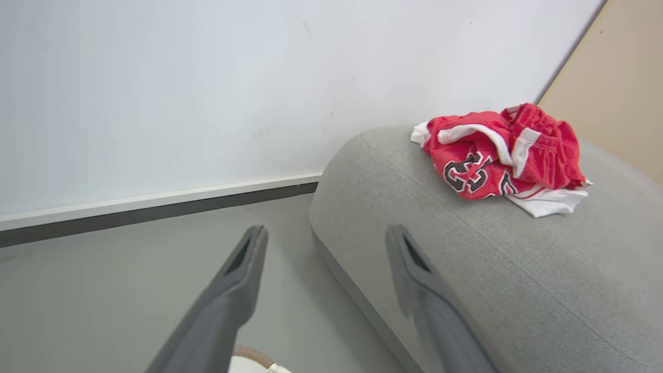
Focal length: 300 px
**Checking: how far is the white wall @ [175, 70] from my camera right now? Roughly is fine. Say it as you would aloud.**
Five hundred three millimetres.

**Does the point at [598, 337] lie farther from the camera than the point at [361, 127]? True or false?**
False.

**Please estimate how far the white wall @ [175, 70] lies from the point at [276, 171]. Roughly is fine. Say it as you would aloud.**
Three hundred thirty-nine millimetres.

